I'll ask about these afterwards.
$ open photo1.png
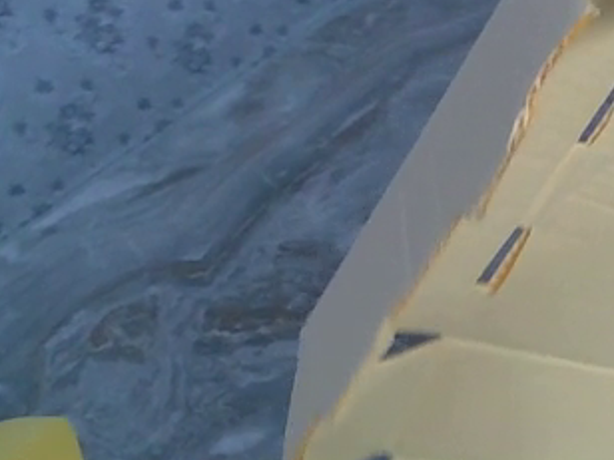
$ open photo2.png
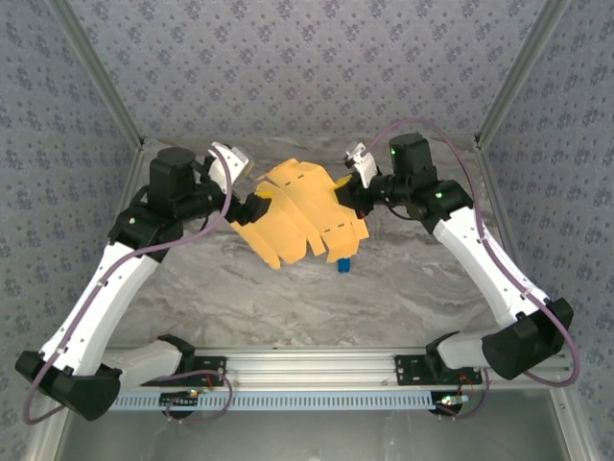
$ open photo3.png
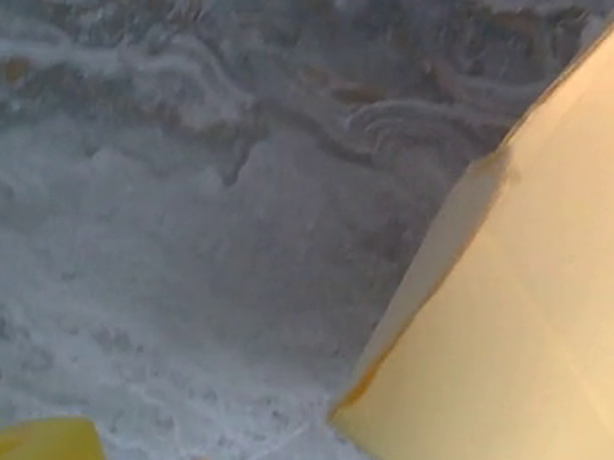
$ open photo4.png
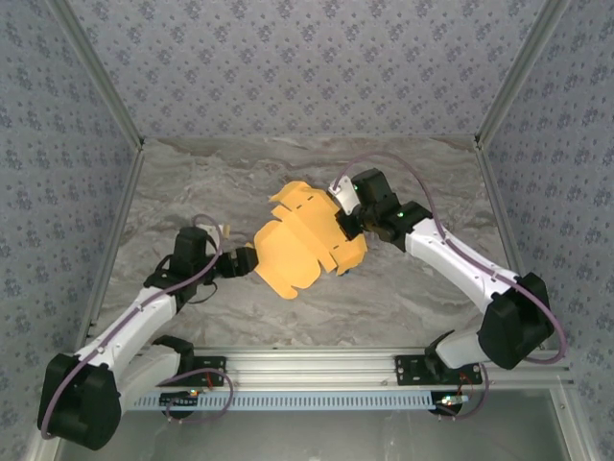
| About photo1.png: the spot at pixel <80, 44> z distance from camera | 59.3cm |
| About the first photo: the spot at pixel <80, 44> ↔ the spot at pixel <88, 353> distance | 22.2cm |
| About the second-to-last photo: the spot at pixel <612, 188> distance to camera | 14.2cm |
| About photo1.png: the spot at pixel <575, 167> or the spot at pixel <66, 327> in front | The spot at pixel <575, 167> |
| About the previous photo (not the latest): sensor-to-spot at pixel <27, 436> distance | 9.1cm |
